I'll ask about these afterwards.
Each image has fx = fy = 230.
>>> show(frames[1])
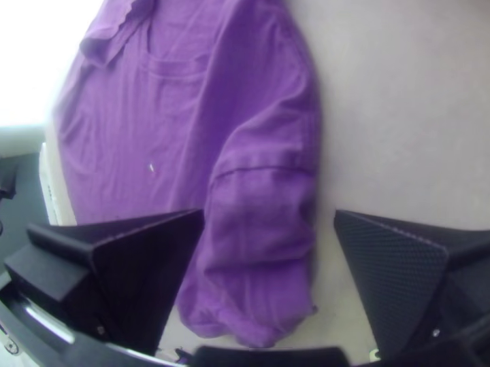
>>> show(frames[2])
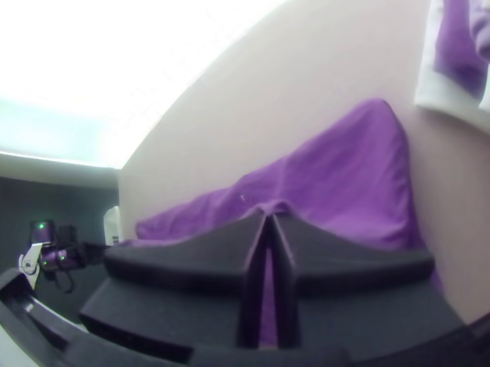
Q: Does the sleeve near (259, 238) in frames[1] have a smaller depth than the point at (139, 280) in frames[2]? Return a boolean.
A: false
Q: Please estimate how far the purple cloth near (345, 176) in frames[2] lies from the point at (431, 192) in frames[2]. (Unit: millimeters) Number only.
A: 67
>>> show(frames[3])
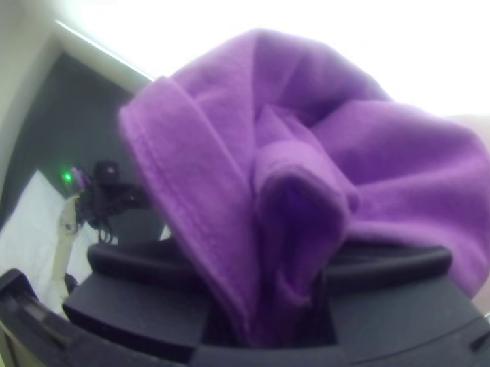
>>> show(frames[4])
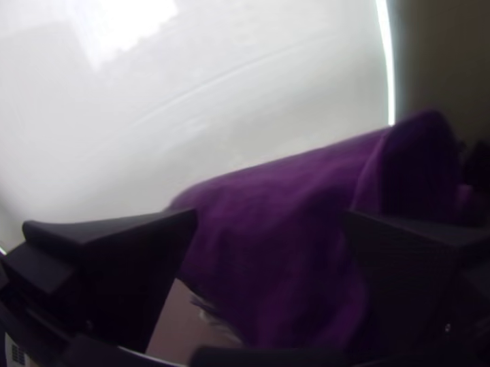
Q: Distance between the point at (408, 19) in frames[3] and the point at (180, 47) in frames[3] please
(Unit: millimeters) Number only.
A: 670
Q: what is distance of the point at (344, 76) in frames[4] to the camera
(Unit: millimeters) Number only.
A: 492
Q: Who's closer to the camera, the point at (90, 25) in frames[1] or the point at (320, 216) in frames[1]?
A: point at (320, 216) in frames[1]
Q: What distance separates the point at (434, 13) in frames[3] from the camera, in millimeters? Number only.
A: 204
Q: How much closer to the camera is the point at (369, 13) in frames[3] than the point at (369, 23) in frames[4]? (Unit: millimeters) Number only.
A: 117
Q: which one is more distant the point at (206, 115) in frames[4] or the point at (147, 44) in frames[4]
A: point at (206, 115) in frames[4]
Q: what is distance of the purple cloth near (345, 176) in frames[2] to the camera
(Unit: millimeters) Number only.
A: 149
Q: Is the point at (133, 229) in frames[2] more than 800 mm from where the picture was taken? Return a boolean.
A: false
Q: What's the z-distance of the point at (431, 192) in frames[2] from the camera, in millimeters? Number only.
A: 127
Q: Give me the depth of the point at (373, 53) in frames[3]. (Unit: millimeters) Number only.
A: 368
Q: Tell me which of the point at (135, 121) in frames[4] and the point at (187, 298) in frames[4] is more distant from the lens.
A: point at (135, 121) in frames[4]
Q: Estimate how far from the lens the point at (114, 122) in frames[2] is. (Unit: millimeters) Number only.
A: 681
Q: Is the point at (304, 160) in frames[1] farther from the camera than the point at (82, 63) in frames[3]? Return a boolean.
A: false
